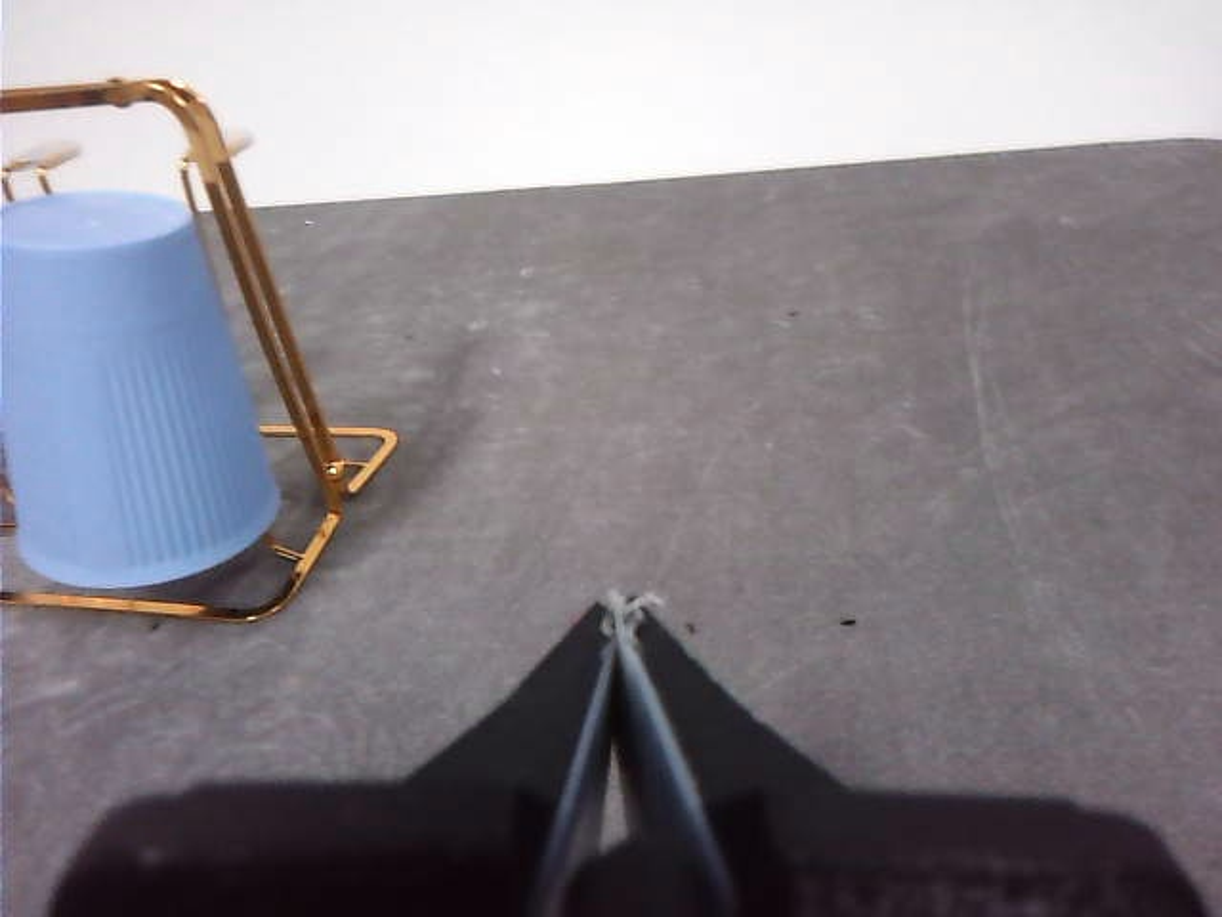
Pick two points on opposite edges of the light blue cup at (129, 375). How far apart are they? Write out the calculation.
Real size: about 12.1 cm
Opposite edges: (106, 193), (156, 582)
Size in the image = sqrt((156 - 106)^2 + (582 - 193)^2) = 392 px
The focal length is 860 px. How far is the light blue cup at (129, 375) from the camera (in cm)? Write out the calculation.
Distance from the camera = focal length * real size / size in the image = 860 * 12.1 / 392 = 26.5 cm
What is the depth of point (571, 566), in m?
0.327
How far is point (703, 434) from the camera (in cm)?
39.4
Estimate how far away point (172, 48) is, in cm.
68.0
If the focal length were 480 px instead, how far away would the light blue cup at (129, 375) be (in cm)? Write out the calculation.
Distance from the camera = focal length * real size / size in the image = 480 * 12.1 / 392 = 14.8 cm
